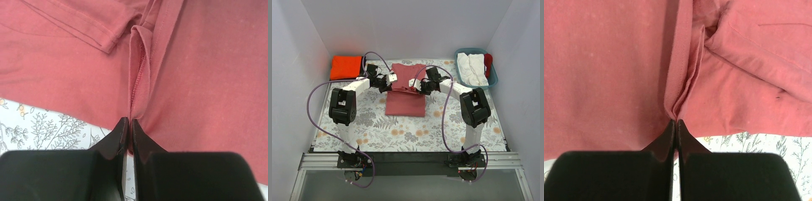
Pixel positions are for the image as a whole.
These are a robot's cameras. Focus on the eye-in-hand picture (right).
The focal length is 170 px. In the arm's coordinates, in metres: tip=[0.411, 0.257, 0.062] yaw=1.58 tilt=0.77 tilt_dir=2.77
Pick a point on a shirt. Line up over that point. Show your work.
Shirt: pixel (607, 71)
Going straight down, the gripper lands at: (668, 116)
Error right in the image ≈ -0.057 m
Error up in the image ≈ 0.047 m
Image right, in the arm's axes = (cos(yaw), sin(yaw)) = (cos(1.58), sin(1.58)) = (-0.009, 1.000)
Image up, in the arm's axes = (-sin(yaw), cos(yaw)) = (-1.000, -0.009)
Move = error right · image right + error up · image up = -0.057 · (-0.009, 1.000) + 0.047 · (-1.000, -0.009) = (-0.046, -0.057) m
Goal = tip + move = (0.411, 0.257) + (-0.046, -0.057) = (0.365, 0.200) m
Distance to move = √((-0.046)² + (-0.057)²) = 0.073 m
Lined up to begin with (within 0.02 m)? 0.073 ≥ 0.02, so no
